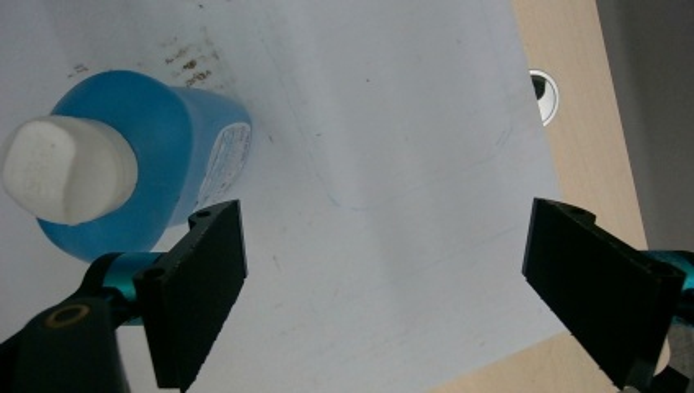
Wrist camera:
Q1. If I'm looking through this camera, how far away is point (166,184)? Report lengths in inches. Reply in plain English.
A1. Approximately 5.4 in.

Q2. Please report the distance between the lens and point (48,85). Report lengths in inches. Reply in plain English.
A2. Close to 10.5 in.

Q3. Tell me: the bottle located at (185,156) or point (464,205), which is nearer the camera? Reply in plain English.
A3. I'd say the bottle located at (185,156).

Q4. Of point (526,205) and point (169,158), which is a longer way from the camera? Reply in plain English.
A4. Looks like point (526,205).

Q5. Estimate the camera's range to point (195,23). Report lengths in inches. Reply in plain English.
A5. Roughly 10.7 in from the viewpoint.

Q6. How far off is the bottle located at (185,156) from point (48,85)? Report lengths in inches. Reply in plain English.
A6. 8.5 in

Q7. What's the z-distance of point (395,315) from the camera? Report lengths in inches. Reply in plain English.
A7. Point (395,315) sits about 13.0 in away.

